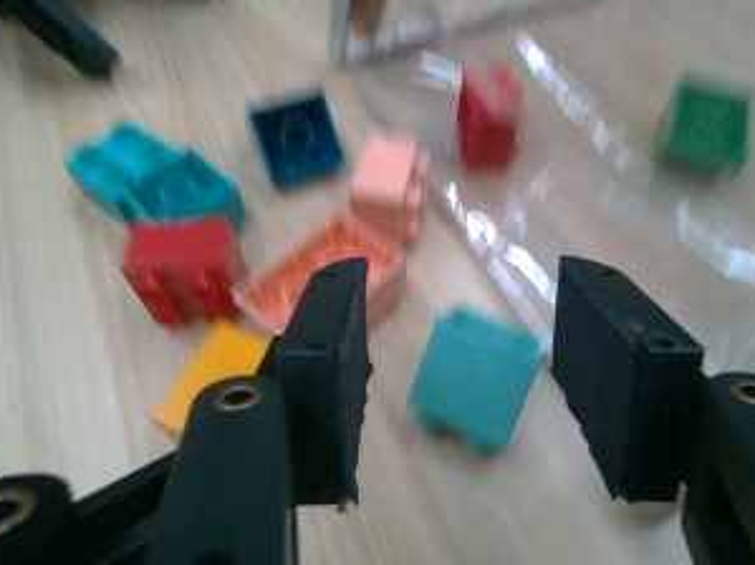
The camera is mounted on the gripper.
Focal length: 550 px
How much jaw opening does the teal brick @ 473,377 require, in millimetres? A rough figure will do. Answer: 31 mm
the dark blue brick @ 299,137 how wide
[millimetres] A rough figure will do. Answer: Roughly 31 mm.
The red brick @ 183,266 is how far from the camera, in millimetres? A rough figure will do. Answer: The depth is 168 mm.
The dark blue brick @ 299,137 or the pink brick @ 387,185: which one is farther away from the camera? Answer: The dark blue brick, it's more distant.
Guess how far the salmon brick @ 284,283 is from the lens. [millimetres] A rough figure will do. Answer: Looks like 179 mm.
